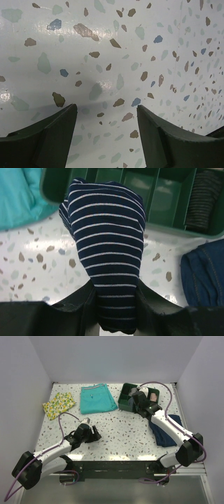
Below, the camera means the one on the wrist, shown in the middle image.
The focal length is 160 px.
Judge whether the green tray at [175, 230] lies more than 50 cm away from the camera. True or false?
False.
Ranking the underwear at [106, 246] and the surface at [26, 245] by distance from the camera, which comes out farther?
surface at [26, 245]
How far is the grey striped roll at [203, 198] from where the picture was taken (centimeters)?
26.7
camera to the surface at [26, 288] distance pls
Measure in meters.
0.343
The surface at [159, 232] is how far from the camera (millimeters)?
329
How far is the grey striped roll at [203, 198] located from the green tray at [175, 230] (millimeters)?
86
